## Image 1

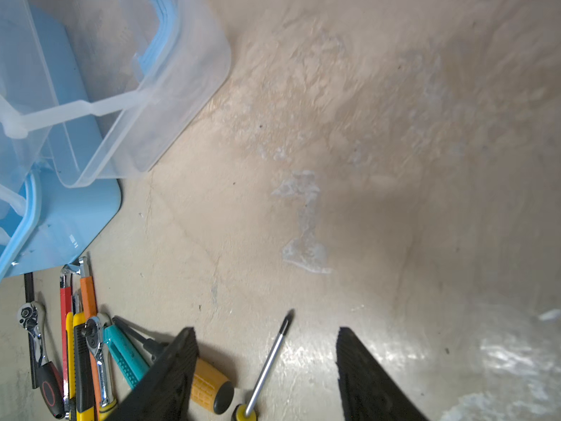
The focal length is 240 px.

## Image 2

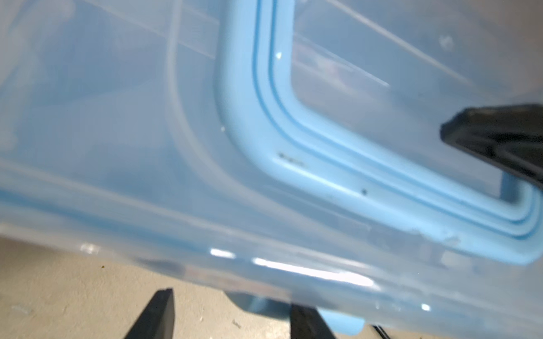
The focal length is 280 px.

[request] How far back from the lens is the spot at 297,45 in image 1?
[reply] Around 14.7 cm.
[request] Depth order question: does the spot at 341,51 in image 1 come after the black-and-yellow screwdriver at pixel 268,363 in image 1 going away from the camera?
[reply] No.
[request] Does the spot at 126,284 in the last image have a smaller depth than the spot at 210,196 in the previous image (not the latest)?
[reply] Yes.
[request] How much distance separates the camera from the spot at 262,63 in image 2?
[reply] Around 7.4 cm.
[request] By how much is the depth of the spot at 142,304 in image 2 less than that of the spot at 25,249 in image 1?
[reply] 4.3 cm.
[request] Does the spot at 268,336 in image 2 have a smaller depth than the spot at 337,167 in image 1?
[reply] No.
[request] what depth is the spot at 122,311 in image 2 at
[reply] Around 15.1 cm.
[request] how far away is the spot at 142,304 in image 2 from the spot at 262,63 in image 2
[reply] Around 14.7 cm.
